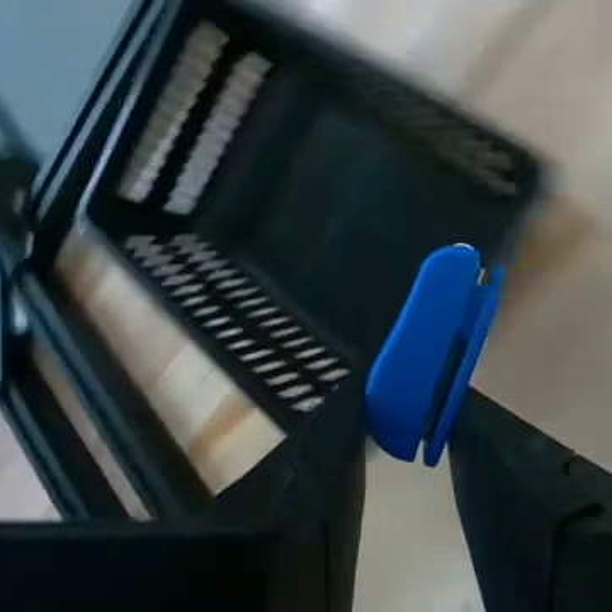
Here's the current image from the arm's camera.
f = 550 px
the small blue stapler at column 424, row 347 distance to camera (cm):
10
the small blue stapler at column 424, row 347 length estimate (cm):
4
